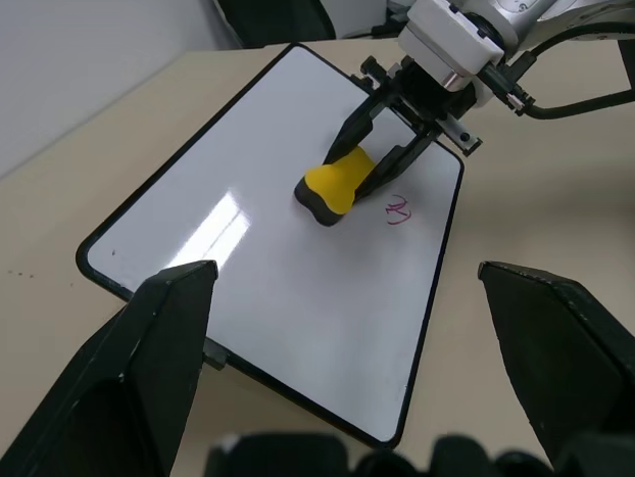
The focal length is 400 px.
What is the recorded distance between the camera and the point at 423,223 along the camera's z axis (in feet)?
1.065

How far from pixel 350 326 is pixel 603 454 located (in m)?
0.216

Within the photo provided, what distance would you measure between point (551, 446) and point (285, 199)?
23.3cm

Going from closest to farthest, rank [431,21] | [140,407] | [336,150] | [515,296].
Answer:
[140,407]
[515,296]
[431,21]
[336,150]

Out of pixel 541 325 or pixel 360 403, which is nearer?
pixel 541 325

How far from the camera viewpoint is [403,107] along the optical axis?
0.294 m

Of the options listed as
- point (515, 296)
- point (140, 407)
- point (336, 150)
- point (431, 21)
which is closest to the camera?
point (140, 407)

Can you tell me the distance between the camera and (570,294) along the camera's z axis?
0.072m

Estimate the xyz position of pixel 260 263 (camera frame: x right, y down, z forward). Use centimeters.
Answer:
(-3.6, 1.6, 25.7)

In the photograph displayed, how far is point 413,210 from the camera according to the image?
12.88 inches

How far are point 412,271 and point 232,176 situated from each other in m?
0.148

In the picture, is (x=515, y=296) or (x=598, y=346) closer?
(x=598, y=346)

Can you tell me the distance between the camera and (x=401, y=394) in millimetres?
248

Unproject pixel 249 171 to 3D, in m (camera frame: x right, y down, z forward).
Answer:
(-0.048, -0.047, 0.284)

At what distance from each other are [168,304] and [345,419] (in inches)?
7.59

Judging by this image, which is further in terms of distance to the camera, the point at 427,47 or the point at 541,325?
the point at 427,47

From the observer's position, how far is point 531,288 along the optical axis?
8.1 cm

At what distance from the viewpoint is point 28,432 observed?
0.177 feet

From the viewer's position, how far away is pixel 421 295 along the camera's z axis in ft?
0.955

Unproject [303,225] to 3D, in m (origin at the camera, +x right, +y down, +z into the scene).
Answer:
(-0.010, -0.009, 0.282)

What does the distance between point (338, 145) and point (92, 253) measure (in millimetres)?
177

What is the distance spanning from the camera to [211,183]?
0.876ft

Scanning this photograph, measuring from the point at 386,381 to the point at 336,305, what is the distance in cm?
5.7
